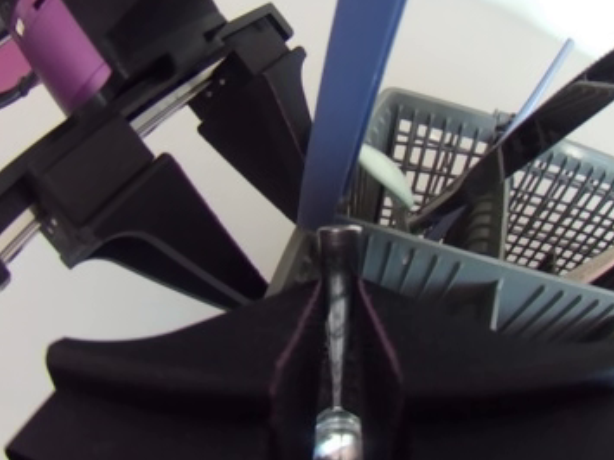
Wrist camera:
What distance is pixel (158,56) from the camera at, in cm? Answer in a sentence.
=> The z-distance from the camera to pixel (158,56) is 9.6 centimetres.
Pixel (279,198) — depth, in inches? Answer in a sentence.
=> The distance from the camera to pixel (279,198) is 6.6 inches.
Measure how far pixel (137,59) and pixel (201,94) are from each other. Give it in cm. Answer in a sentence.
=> The direct distance between pixel (137,59) and pixel (201,94) works out to 5.6 centimetres.
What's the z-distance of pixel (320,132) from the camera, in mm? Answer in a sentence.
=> The distance from the camera to pixel (320,132) is 85 millimetres.
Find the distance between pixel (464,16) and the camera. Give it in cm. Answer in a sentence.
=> Relative to the camera, pixel (464,16) sits at a depth of 47.9 centimetres.
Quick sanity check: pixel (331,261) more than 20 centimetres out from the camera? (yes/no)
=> No.
